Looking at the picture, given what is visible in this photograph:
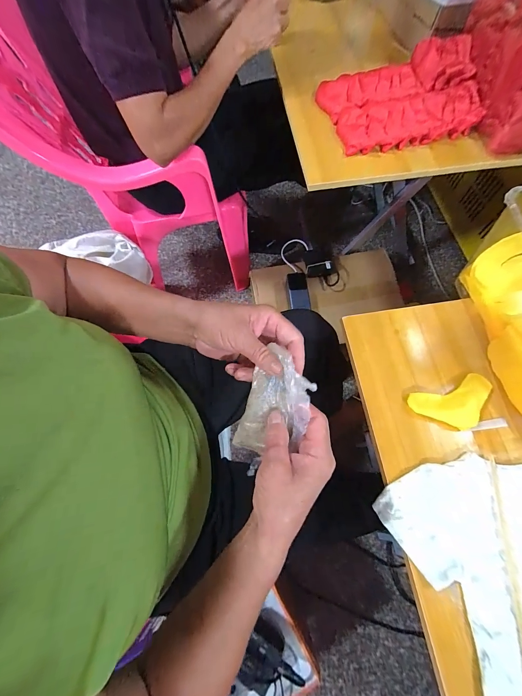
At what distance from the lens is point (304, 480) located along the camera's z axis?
0.238 metres

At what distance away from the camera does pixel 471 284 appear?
0.407 m

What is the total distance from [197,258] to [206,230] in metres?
0.118

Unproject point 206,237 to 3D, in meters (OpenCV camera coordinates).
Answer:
(-0.219, -0.445, 1.124)

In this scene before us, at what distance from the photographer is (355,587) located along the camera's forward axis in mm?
708

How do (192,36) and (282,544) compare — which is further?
(192,36)

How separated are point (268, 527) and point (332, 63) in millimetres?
1015

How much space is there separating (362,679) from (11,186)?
2.129m

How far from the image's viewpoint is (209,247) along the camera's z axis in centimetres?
112.3

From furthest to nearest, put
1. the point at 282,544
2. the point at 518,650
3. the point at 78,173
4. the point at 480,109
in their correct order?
the point at 78,173 → the point at 480,109 → the point at 518,650 → the point at 282,544

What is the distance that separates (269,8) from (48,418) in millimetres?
688

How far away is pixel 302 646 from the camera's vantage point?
0.516 meters

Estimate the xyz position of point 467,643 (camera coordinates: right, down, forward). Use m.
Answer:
(0.212, 0.303, 0.286)

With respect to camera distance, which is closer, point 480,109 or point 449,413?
point 449,413

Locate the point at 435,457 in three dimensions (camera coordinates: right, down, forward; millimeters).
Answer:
(218, 137, 349)

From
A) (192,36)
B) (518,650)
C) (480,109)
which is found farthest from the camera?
(192,36)

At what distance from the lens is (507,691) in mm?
271

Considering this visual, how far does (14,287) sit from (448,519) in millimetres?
494

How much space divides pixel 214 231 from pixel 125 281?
88.3 centimetres

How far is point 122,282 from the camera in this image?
0.325m

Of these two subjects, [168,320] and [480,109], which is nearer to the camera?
[168,320]

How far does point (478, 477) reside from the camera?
33.9cm

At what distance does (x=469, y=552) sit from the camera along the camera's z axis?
31.2 centimetres
